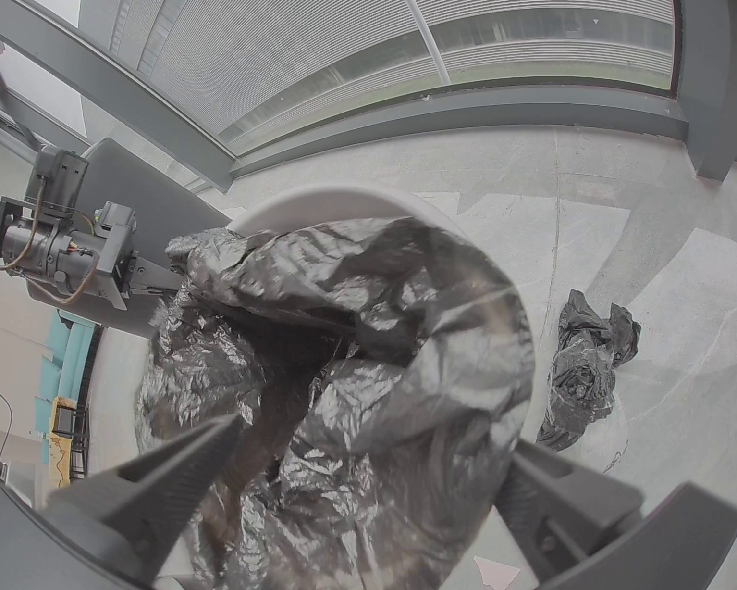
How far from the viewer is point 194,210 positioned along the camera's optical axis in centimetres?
35.2

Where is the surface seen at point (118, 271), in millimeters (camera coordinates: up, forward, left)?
(20, 153, 217)

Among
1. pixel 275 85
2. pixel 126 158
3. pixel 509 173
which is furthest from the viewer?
pixel 275 85

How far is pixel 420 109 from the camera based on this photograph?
447 millimetres

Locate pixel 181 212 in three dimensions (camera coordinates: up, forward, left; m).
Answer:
(0.135, 0.324, 0.301)

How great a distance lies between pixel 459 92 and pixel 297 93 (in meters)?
0.419

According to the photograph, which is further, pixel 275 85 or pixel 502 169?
pixel 275 85

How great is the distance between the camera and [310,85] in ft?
1.659

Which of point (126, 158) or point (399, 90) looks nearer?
point (126, 158)

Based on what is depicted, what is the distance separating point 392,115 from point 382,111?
0.143ft

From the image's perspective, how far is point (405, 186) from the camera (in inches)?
18.09

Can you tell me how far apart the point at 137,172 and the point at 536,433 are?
646mm

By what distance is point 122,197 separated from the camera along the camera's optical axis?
0.768 feet

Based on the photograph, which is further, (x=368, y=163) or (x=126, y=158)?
(x=368, y=163)

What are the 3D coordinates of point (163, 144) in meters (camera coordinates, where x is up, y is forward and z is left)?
(0.590, 0.677, 0.784)

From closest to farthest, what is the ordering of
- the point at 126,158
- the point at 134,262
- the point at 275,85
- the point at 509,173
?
the point at 134,262
the point at 126,158
the point at 509,173
the point at 275,85

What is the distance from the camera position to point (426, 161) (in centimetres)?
45.7

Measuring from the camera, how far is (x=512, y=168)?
367 mm

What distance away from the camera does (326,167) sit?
1.991 feet

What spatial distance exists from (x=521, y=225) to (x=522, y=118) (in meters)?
0.227

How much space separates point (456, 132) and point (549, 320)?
0.397m

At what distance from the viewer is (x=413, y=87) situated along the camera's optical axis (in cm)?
44.7

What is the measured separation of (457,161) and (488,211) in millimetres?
132
